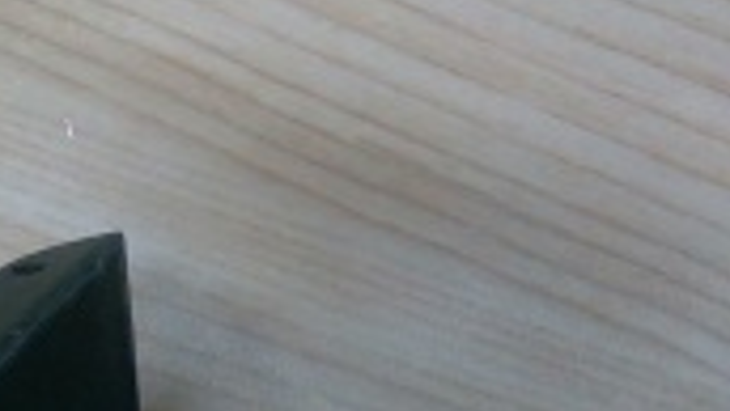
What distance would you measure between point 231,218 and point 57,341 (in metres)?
0.045

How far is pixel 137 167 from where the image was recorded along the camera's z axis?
125 millimetres

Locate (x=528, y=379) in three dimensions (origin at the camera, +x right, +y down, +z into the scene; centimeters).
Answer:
(1.9, 2.0, 10.6)

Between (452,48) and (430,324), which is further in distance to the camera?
(452,48)

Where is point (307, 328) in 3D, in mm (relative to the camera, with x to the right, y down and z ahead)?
(-7, 15, 112)

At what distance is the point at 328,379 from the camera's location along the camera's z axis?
4.25 inches

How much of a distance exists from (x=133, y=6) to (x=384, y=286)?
59mm

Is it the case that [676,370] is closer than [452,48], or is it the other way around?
[676,370]

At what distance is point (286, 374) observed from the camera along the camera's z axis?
109 millimetres

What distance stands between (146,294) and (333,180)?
1.09 inches

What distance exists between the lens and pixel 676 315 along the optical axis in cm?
10.9

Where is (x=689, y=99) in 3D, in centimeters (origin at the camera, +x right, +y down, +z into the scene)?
(4.4, -1.4, 12.4)

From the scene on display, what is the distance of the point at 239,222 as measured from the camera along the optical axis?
4.71 inches

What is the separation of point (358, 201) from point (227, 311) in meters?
0.022

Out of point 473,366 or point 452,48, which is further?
point 452,48

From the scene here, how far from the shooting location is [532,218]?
0.117 m

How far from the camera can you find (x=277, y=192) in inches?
4.78

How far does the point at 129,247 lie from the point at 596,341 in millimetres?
59

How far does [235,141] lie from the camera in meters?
0.126

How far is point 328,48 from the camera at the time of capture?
13.3cm

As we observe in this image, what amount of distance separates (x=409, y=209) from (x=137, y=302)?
36 millimetres
